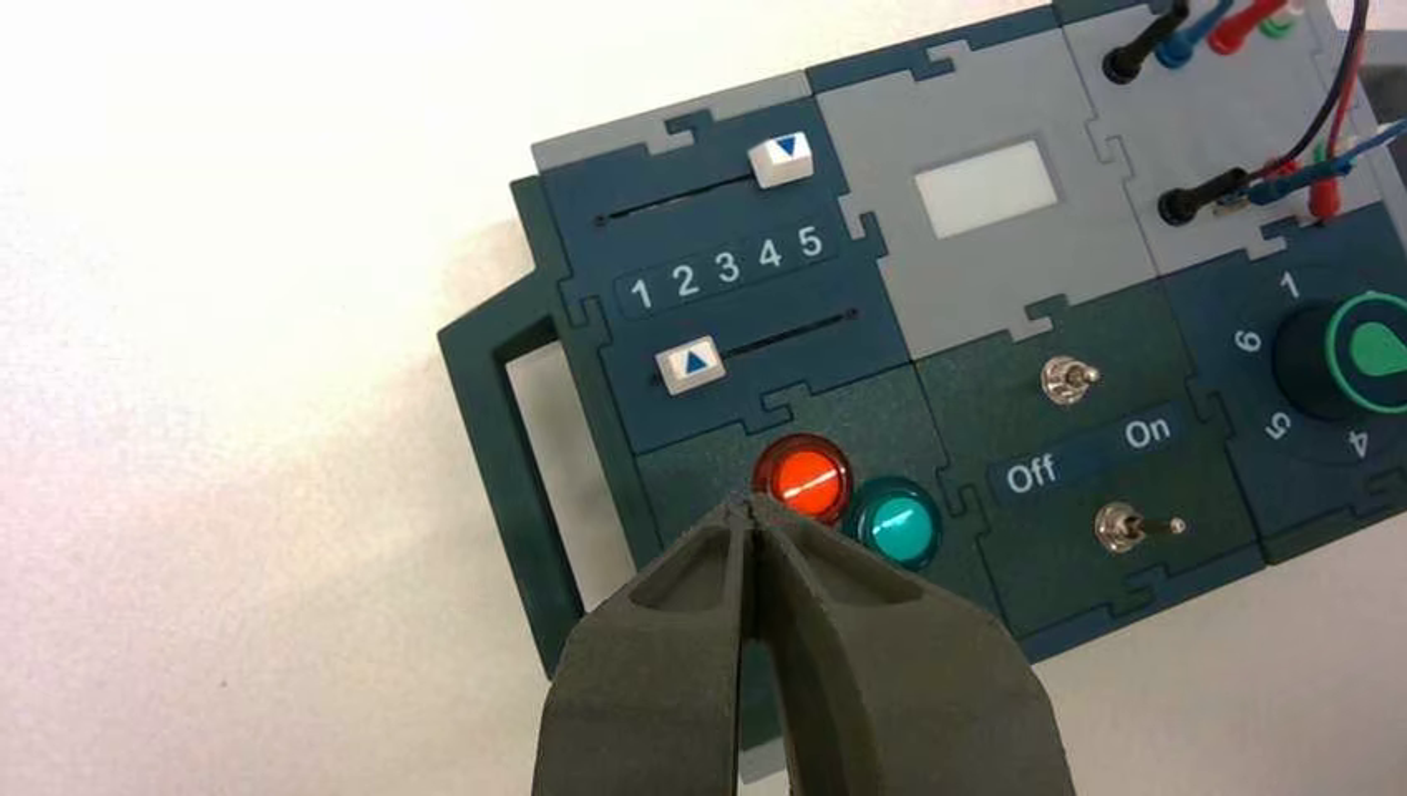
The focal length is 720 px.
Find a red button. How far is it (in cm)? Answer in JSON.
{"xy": [803, 468], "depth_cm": 22.6}
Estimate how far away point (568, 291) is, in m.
0.232
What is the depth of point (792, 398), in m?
0.236
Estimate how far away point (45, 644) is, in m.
0.285
